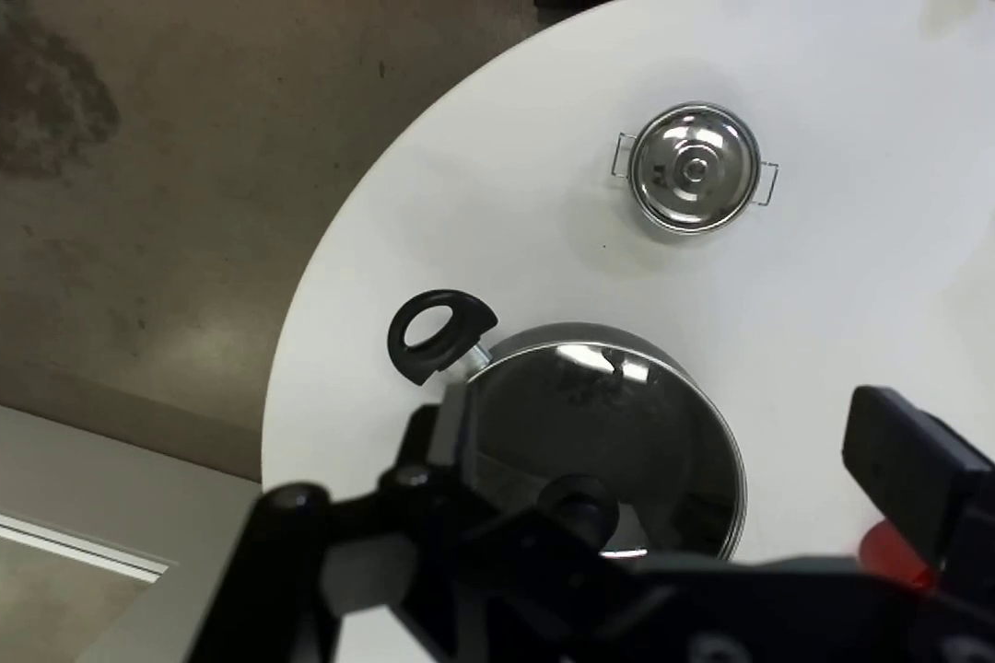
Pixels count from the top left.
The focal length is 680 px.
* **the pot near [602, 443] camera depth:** 20.2 inches.
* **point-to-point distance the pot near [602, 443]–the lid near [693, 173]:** 8.7 inches.
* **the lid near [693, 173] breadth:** 3.8 inches.
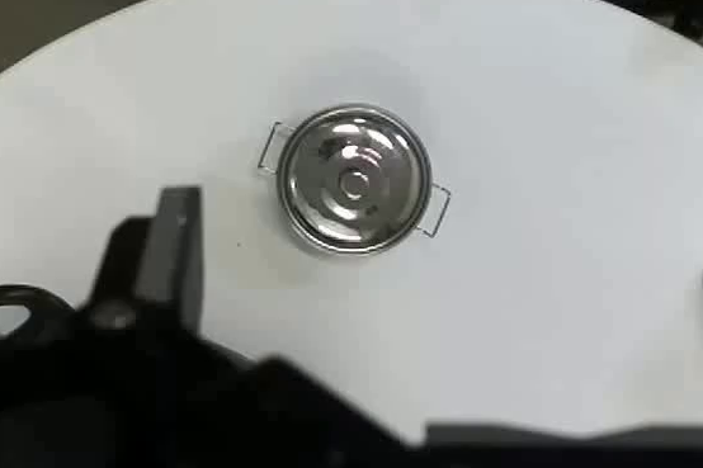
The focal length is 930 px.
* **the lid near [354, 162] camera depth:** 23.7 inches.
